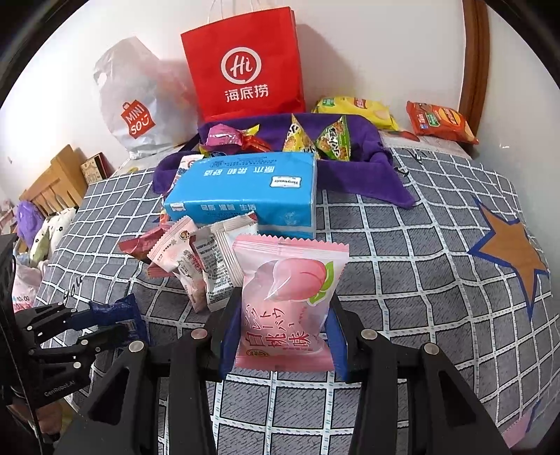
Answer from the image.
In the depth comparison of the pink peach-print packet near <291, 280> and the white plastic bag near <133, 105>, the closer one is the pink peach-print packet.
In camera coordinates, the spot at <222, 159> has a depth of 22.9 cm.
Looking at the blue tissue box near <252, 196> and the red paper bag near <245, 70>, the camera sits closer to the blue tissue box.
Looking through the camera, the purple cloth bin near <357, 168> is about 23.4 cm away.
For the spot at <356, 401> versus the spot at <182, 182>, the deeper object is the spot at <182, 182>.
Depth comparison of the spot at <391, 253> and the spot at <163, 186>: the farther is the spot at <163, 186>.
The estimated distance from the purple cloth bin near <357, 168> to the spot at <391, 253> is 10.7 cm.
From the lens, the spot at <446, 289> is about 15.5 cm away.
